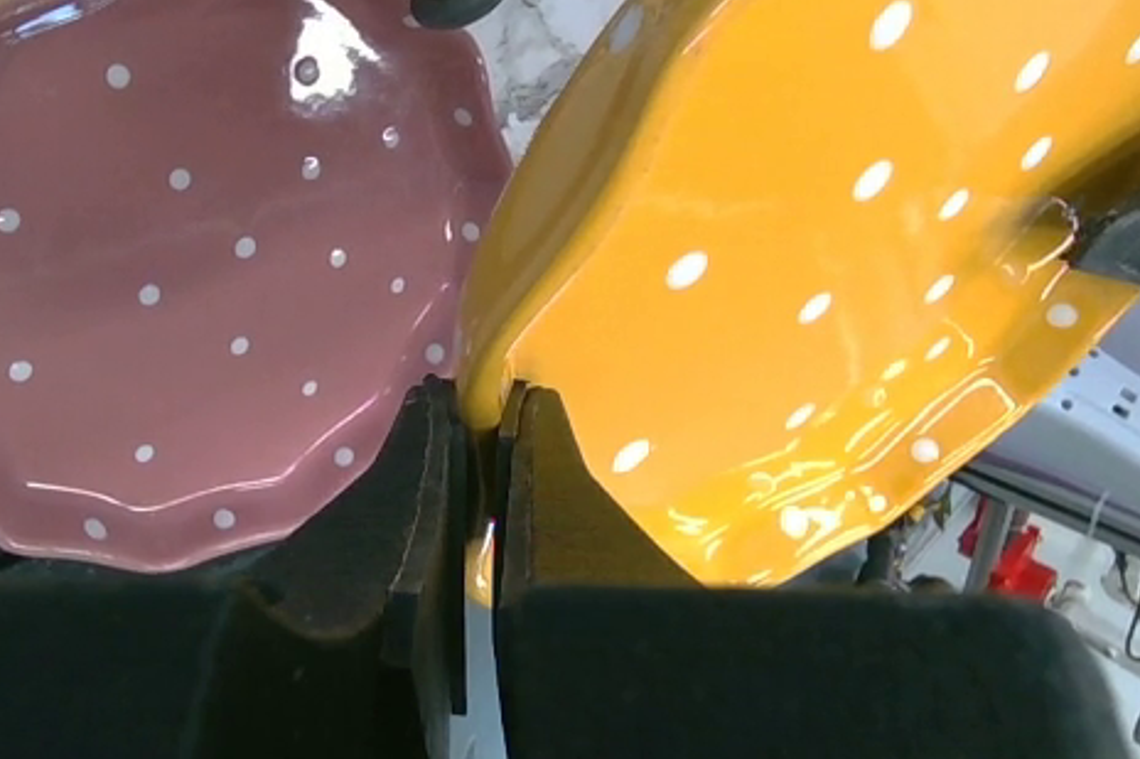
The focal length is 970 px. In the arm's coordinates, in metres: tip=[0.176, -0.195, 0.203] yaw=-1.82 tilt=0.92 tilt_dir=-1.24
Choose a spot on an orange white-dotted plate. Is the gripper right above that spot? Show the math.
Orange white-dotted plate: at (780, 237)
Going straight down, the gripper lands at: (53, 188)
Offset right in the picture ≈ 0.061 m
Offset up in the picture ≈ 0.015 m (measured in the arm's xy plane; from this camera angle, the point appears below the landing spot)
Picture right, in the arm's axes = (cos(yaw), sin(yaw)) = (cos(-1.82), sin(-1.82)) = (-0.247, -0.969)
Picture up, in the arm's axes = (-sin(yaw), cos(yaw)) = (0.969, -0.247)
Move = offset right · picture right + offset up · picture up = 0.061 · (-0.247, -0.969) + 0.015 · (0.969, -0.247) = (-0.001, -0.063) m
Target = tip + move = (0.176, -0.195) + (-0.001, -0.063) = (0.175, -0.258) m
Length of the move = √((-0.001)² + (-0.063)²) = 0.063 m
Lined up (within 0.02 m)? 0.063 ≥ 0.02, so no
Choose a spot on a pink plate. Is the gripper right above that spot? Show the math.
Pink plate: at (183, 202)
Going straight down, the gripper lands at: (53, 188)
Offset right in the picture ≈ 0.033 m
Offset up in the picture ≈ -0.012 m
Picture right, in the arm's axes = (cos(yaw), sin(yaw)) = (cos(-1.82), sin(-1.82)) = (-0.247, -0.969)
Picture up, in the arm's axes = (-sin(yaw), cos(yaw)) = (0.969, -0.247)
Move = offset right · picture right + offset up · picture up = 0.033 · (-0.247, -0.969) + (-0.012) · (0.969, -0.247) = (-0.020, -0.029) m
Target = tip + move = (0.176, -0.195) + (-0.020, -0.029) = (0.156, -0.224) m
Length of the move = √((-0.020)² + (-0.029)²) = 0.035 m
Lined up (within 0.02 m)? 0.035 ≥ 0.02, so no
